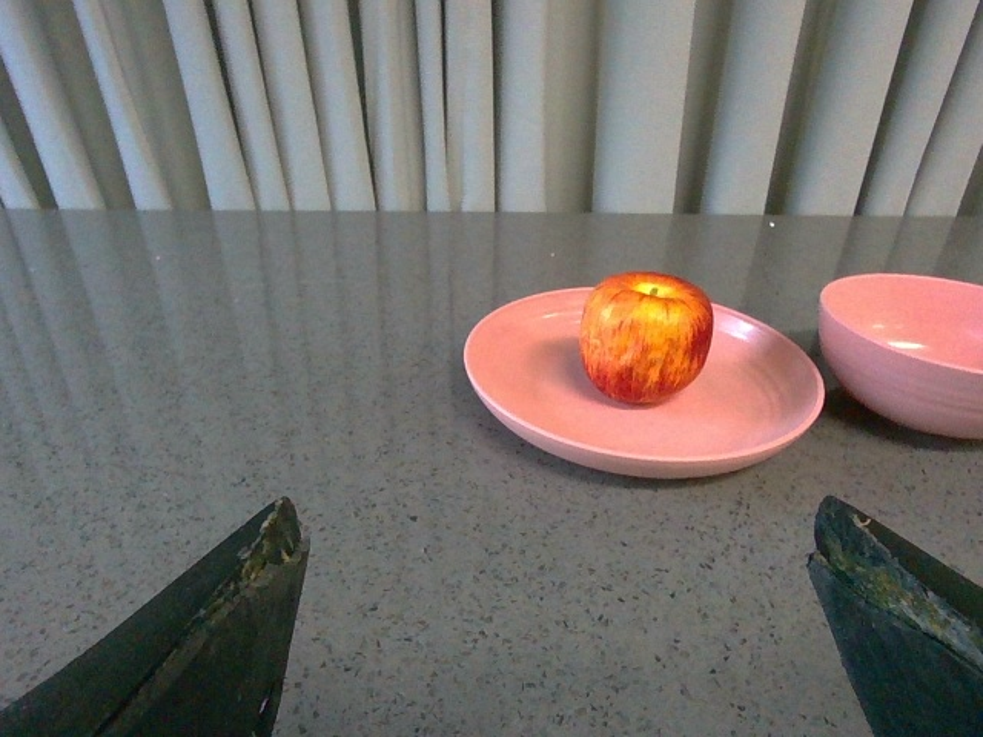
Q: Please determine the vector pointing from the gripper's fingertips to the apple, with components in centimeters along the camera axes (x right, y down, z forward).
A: (6.8, -4.8, 19.9)
